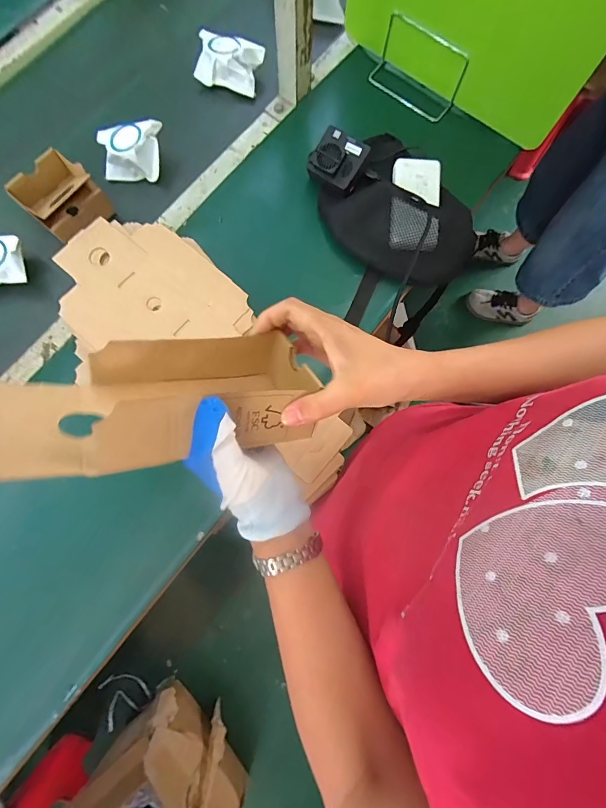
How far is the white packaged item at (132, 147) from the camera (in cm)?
61.7
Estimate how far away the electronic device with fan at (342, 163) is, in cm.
57.5
